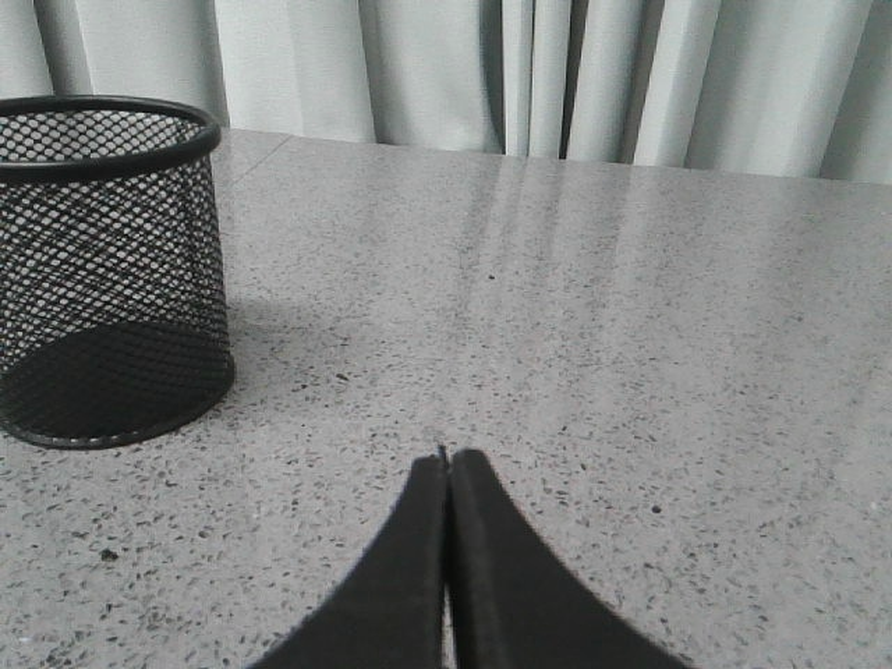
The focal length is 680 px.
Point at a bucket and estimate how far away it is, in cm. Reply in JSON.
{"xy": [110, 266], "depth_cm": 19.9}
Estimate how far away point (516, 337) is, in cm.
30.5
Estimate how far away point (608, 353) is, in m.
0.30
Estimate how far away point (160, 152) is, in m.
0.19
